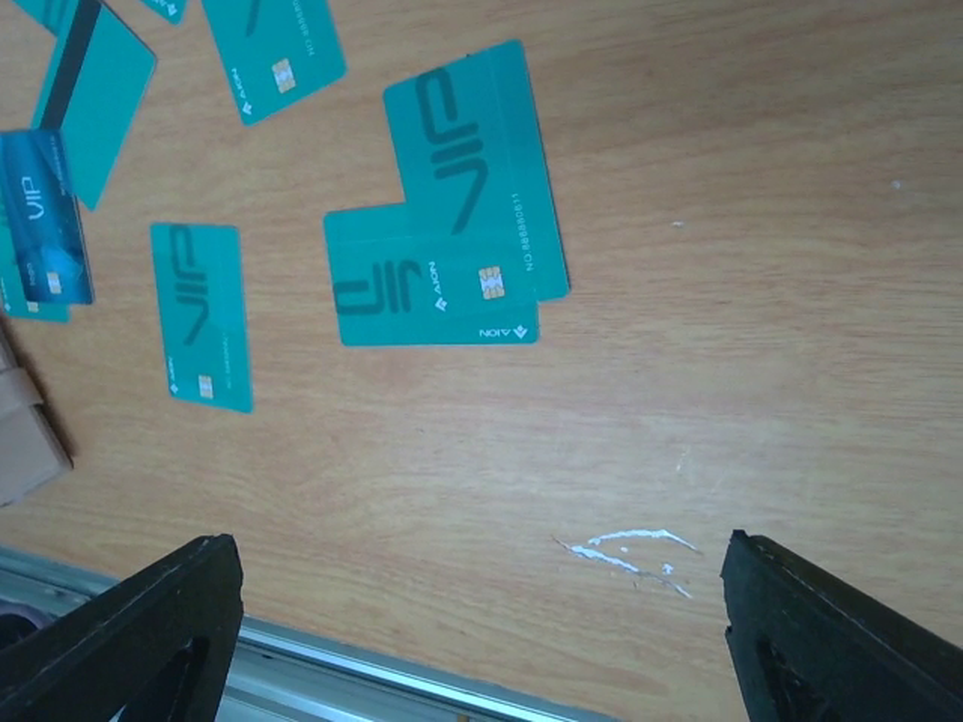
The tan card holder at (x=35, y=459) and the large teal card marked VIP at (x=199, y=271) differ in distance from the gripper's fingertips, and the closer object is the large teal card marked VIP.
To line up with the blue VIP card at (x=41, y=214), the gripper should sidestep left.
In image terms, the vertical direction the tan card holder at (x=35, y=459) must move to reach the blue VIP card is up.
